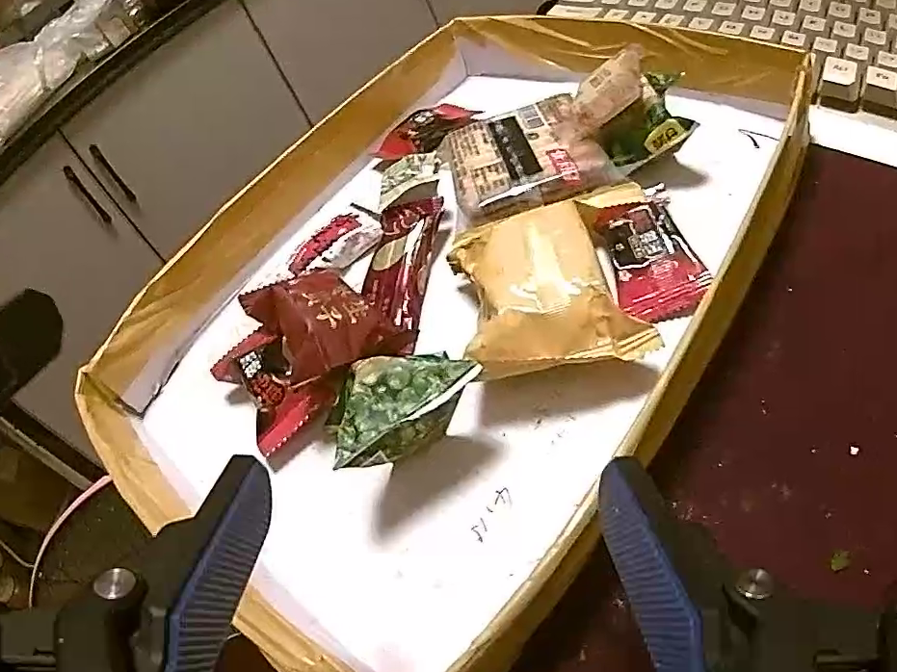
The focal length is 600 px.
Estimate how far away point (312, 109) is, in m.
1.066
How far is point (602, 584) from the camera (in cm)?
15.7
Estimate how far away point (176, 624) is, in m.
0.069
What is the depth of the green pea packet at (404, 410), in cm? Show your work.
Physical size: about 3.2 cm
Edges: (399, 356), (409, 455)
Apparent size = sqrt((409 - 399)^2 + (455 - 356)^2) = 100 px
Depth = focal length * physical size / apparent size = 600 * 3.2 / 100 = 19.2 cm
